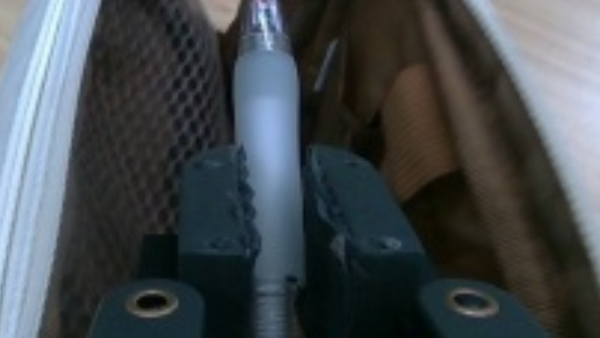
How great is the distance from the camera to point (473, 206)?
0.370ft

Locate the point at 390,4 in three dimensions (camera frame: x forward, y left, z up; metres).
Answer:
(0.148, -0.020, 0.037)

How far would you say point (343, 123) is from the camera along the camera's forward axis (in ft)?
0.54

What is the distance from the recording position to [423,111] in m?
0.12

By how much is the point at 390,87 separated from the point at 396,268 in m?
0.07

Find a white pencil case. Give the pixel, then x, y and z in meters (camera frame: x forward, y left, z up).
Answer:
(22,179), at (0.094, 0.042, -0.002)

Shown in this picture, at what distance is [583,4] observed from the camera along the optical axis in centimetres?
29.8

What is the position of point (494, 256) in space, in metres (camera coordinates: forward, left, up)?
(0.108, -0.031, -0.014)

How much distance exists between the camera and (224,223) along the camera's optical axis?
8.0 centimetres

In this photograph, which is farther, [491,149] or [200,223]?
[491,149]

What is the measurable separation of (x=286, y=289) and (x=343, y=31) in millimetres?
90

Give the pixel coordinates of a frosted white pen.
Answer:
(268, 126)

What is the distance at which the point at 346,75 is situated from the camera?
0.17m

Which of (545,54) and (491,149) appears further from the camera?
(545,54)

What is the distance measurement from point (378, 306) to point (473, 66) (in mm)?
59

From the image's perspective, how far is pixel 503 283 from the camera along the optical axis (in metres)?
0.10

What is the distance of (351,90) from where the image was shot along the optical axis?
0.529ft
